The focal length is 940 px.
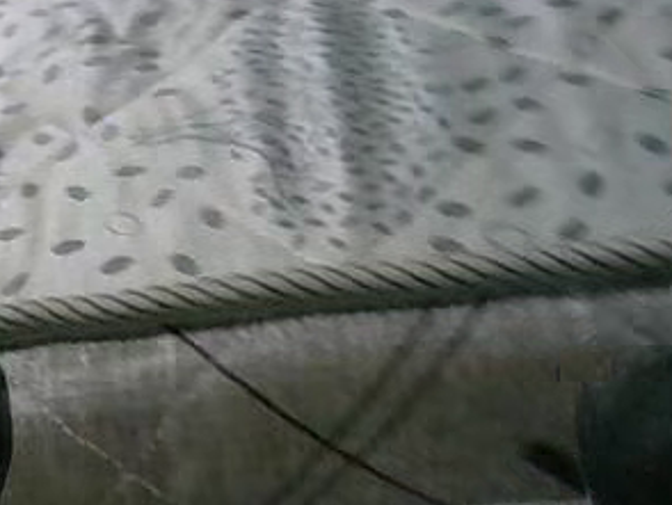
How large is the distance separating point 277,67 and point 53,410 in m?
0.125

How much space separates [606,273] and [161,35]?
0.164 metres

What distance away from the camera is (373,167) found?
0.249 metres

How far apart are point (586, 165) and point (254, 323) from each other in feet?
0.302

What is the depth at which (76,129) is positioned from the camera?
0.902 feet

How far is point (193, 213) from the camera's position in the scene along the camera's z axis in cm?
24.4

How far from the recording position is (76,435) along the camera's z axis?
21.7cm

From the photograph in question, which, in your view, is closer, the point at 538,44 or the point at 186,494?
the point at 186,494

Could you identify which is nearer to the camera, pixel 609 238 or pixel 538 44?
pixel 609 238

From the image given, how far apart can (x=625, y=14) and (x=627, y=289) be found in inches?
3.97

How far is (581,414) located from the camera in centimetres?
10.3

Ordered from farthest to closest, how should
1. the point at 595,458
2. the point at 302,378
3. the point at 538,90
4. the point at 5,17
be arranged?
the point at 5,17, the point at 538,90, the point at 302,378, the point at 595,458

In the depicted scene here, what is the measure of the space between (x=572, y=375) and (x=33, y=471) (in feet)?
0.430

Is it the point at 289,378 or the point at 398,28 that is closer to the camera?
the point at 289,378

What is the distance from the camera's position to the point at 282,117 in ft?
0.875

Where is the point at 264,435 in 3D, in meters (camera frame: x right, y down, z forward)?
(-0.017, 0.044, 0.219)

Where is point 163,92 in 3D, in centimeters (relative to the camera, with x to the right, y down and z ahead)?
(-5.2, -4.8, 28.2)

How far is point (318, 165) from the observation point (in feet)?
0.824

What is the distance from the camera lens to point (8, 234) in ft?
0.808

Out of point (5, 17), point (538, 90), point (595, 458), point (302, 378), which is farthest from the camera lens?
point (5, 17)

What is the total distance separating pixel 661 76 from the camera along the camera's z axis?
0.861 feet

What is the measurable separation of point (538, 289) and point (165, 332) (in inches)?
3.45

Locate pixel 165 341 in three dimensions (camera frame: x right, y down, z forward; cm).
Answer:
(-4.1, 2.2, 21.9)
